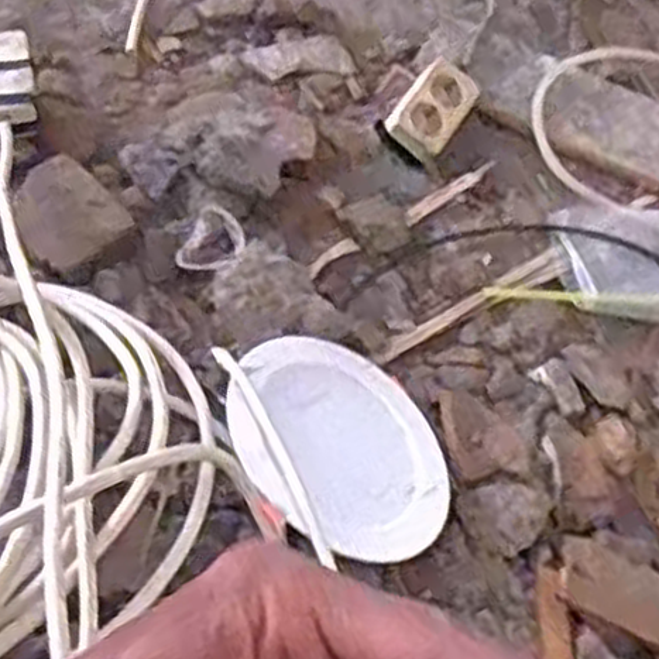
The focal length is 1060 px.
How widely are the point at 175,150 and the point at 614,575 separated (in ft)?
1.588

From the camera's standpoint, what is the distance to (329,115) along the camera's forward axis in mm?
1054

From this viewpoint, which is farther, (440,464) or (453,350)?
(453,350)

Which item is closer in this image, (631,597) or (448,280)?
(631,597)

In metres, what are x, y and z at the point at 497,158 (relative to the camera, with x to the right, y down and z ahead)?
(0.161, -0.167, 1.049)

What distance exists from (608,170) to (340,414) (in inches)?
16.93

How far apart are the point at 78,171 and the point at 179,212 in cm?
9.9

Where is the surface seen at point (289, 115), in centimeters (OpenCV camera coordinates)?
(-3.8, -20.8, 101.6)

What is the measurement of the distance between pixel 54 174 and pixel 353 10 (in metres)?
0.416

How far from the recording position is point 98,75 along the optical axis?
40.76 inches

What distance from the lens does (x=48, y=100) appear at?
1.000 m

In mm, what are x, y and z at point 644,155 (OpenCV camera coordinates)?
(306, -174, 1084)

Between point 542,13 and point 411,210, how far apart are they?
368 millimetres

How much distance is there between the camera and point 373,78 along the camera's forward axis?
1090 millimetres

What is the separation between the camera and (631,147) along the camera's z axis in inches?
42.82

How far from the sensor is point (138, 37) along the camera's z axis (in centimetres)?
106.4

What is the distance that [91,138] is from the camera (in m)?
0.998

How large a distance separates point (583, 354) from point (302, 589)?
72.7cm

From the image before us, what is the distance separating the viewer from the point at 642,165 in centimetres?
107.8

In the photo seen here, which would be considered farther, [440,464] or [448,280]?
[448,280]

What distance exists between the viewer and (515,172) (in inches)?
41.26
